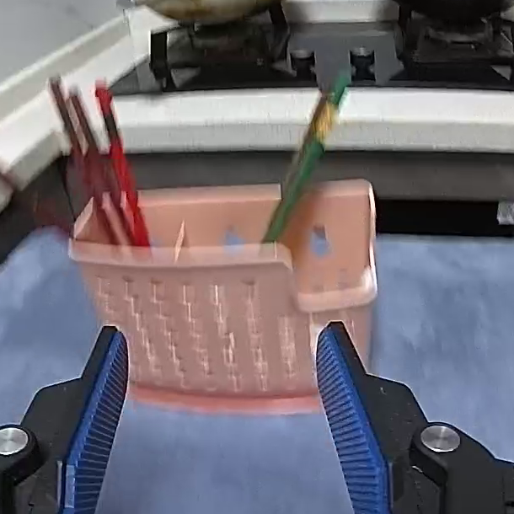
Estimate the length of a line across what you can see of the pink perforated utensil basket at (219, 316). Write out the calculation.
Physical span ≈ 17.9 cm
Opposite edges: (95, 307), (375, 292)
Span in pixels = √((375 − 95)² + (307 − 292)²) = 280 px
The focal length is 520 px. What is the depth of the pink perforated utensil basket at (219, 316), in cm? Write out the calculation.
Distance from the camera = focal length × physical span ÷ span in pixels = 520 × 17.9 ÷ 280 = 33.2 cm
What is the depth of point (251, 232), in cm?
35.2
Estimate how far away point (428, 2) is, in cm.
74.6
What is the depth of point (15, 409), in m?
0.39
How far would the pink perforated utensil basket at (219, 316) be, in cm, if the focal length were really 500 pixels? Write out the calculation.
Distance from the camera = focal length × physical span ÷ span in pixels = 500 × 17.9 ÷ 280 = 32.0 cm
